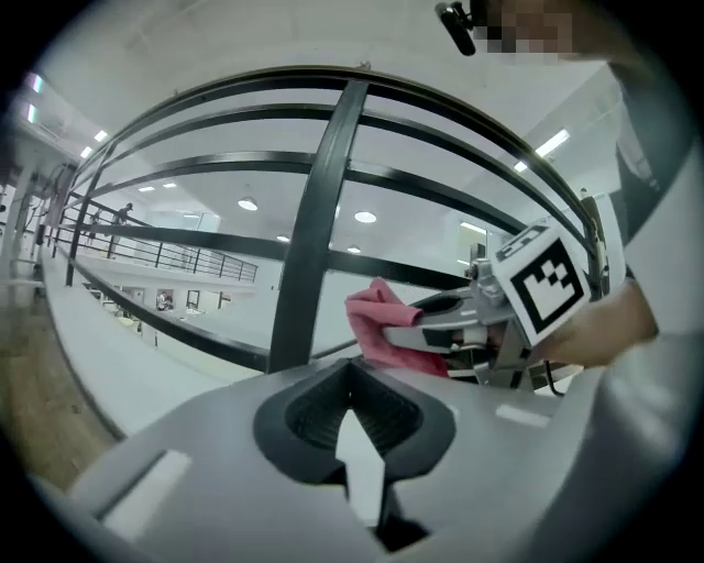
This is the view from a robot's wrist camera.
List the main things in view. railing, cloth, grippers, black-and-white marker, ceiling lights, person
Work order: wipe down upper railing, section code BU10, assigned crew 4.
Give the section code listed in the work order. BU10
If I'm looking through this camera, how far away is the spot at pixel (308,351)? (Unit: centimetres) ~23 cm
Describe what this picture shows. A fisheye view from a gripper shows a second gripper holding a pinkish-red cloth beside a dark metal railing in a bright, white-walled building, with a person at the right.
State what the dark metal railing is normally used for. preventing falls from a raised level
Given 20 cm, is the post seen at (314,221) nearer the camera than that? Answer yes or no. no
